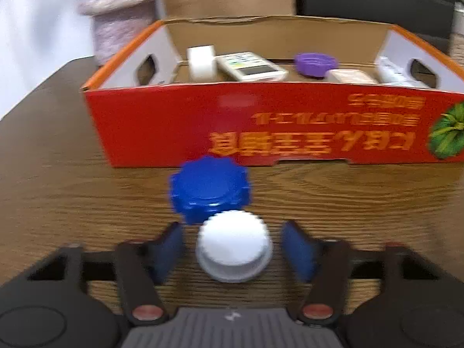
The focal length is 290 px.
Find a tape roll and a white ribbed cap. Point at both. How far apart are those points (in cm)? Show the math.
Tape roll: at (201, 62), depth ≈ 30.8 cm
White ribbed cap: at (234, 250), depth ≈ 13.7 cm
Offset in the image plane ≈ 15.5 cm
Depth offset = 30.8 - 13.7 = 17.1 cm
Distance = sqrt(offset in the image plane^2 + depth offset^2) = sqrt(15.5^2 + 17.1^2) = 23.1 cm
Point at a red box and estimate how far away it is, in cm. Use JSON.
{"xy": [290, 126], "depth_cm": 19.3}
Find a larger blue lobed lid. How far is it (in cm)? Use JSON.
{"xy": [210, 188], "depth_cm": 18.0}
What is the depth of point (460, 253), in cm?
14.2
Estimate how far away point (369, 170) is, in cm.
21.1
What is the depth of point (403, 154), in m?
0.206
